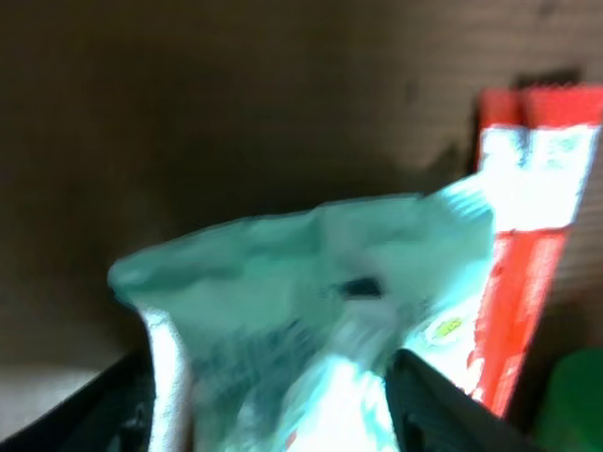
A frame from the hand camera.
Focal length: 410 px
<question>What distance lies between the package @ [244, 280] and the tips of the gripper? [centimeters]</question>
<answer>approximately 2.7 centimeters</answer>
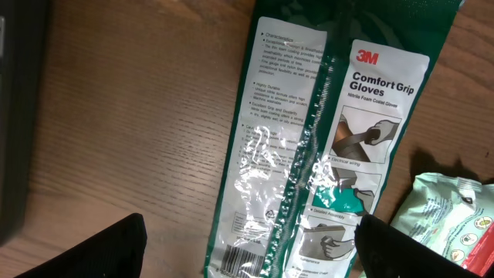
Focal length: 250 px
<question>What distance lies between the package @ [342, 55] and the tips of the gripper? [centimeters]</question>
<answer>approximately 14.2 centimeters</answer>
